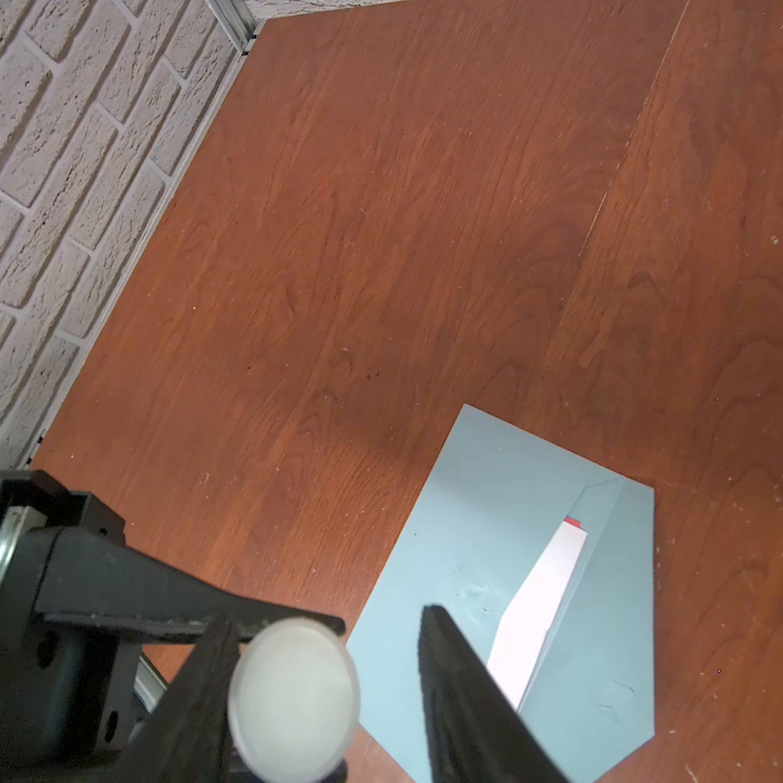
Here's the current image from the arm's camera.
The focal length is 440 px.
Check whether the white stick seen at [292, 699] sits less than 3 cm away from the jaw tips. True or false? true
